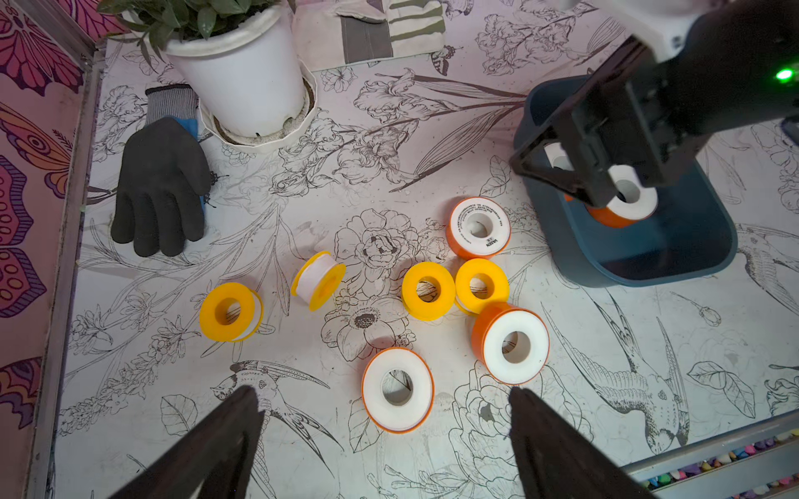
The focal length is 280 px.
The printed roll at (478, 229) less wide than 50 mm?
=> No.
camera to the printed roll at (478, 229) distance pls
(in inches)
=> I'd say 13.7 in.
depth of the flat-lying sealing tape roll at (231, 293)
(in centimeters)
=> 30.5 cm.
